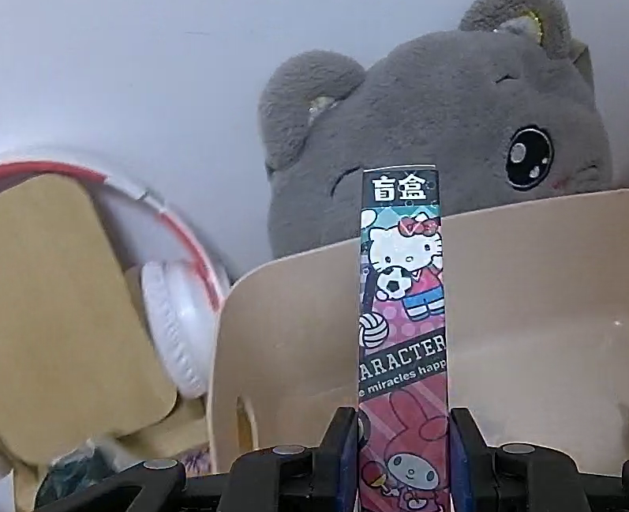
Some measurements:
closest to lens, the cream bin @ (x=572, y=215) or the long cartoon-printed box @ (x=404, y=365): long cartoon-printed box
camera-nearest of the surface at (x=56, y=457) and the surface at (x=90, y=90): surface at (x=90, y=90)
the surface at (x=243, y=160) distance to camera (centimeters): 35.5
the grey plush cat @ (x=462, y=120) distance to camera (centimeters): 32.6
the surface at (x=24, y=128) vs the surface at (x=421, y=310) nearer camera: surface at (x=421, y=310)
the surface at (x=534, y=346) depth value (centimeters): 38.6
